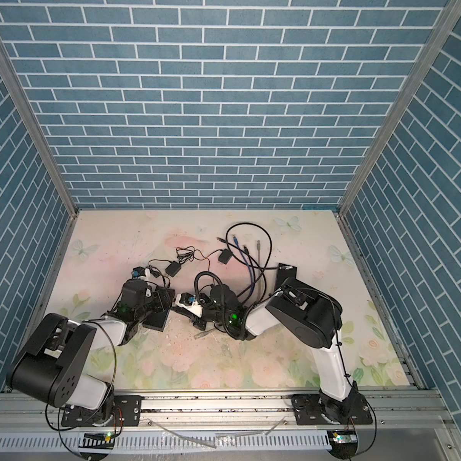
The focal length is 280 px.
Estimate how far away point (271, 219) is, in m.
1.22
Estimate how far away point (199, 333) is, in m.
0.89
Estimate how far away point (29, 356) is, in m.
0.46
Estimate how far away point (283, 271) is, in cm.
101.0
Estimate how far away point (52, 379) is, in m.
0.43
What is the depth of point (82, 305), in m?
0.95
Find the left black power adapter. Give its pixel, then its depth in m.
(174, 268), 1.030 m
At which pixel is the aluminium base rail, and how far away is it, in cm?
(139, 425), 73.3 cm
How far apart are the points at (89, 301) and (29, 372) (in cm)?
53.2
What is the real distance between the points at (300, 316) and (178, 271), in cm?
55.7
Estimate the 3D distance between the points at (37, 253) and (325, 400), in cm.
99.2
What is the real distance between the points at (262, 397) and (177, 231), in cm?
65.4
